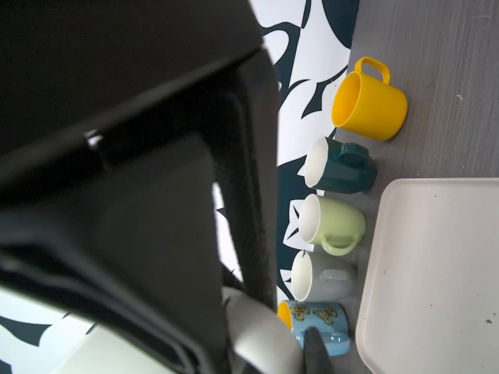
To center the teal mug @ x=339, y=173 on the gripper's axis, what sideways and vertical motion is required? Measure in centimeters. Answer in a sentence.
Aligning the claw with the teal mug @ x=339, y=173 in the end effector's frame takes 9.2 centimeters right and 4.9 centimeters down.
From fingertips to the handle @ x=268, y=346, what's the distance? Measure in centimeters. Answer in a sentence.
The Euclidean distance from the gripper fingertips to the handle @ x=268, y=346 is 2.4 centimeters.
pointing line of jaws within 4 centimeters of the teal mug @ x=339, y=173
No.
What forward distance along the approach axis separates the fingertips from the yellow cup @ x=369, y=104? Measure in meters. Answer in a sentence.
Ignoring sideways offset, the yellow cup @ x=369, y=104 is ahead of the fingertips along the gripper's pointing direction by 0.328 meters.
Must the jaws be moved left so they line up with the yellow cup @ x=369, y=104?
No.
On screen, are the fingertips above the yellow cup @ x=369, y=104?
No.
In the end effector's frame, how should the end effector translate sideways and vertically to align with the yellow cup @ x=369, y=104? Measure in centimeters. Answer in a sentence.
The alignment correction needed for the yellow cup @ x=369, y=104 in gripper coordinates is 12.9 centimeters right and 5.1 centimeters up.
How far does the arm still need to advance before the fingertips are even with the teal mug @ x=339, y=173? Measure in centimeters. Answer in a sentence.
Measured along the approach axis, the fingertips are short of the teal mug @ x=339, y=173 by 31.8 centimeters.
